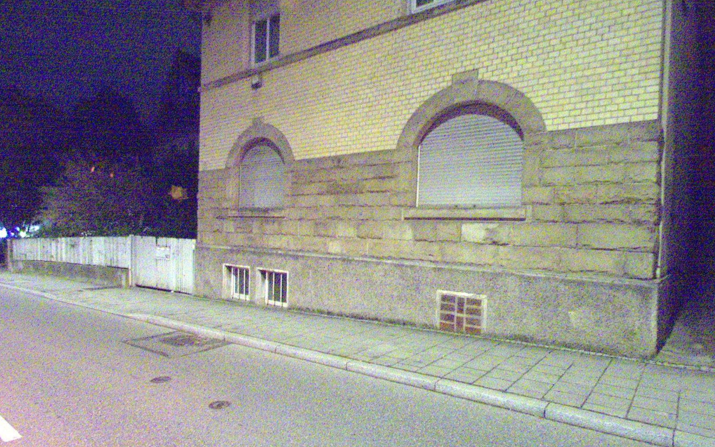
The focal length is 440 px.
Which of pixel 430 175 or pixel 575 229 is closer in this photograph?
pixel 575 229

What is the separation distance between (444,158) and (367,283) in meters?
2.34

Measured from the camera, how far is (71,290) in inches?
485

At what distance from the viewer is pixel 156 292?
38.2 ft

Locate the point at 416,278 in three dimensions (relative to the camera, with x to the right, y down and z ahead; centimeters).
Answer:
(90, 82, 689)

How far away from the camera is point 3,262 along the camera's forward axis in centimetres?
2412

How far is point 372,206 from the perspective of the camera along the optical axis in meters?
7.52

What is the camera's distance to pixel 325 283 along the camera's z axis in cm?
801

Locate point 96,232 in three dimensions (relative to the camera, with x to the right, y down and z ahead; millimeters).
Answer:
(-9547, 294, 15493)

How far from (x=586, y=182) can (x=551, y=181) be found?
0.39 metres

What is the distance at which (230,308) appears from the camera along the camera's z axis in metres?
8.83

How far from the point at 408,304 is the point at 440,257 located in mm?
889

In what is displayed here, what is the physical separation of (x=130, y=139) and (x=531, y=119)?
4025 centimetres

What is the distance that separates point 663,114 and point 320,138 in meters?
5.13

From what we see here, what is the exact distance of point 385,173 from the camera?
738 cm

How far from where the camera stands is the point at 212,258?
1021 cm

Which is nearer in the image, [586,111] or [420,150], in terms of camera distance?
[586,111]

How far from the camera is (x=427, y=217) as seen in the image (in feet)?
22.7

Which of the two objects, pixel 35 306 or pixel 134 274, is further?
pixel 134 274

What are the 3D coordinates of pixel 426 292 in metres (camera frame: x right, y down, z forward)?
(1.04, 1.02, 6.80)

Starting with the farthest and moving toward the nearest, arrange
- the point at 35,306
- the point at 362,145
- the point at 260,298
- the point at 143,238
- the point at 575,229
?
the point at 143,238 → the point at 35,306 → the point at 260,298 → the point at 362,145 → the point at 575,229

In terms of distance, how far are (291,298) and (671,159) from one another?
20.4 ft

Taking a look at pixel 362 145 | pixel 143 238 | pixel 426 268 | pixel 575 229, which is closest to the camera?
pixel 575 229
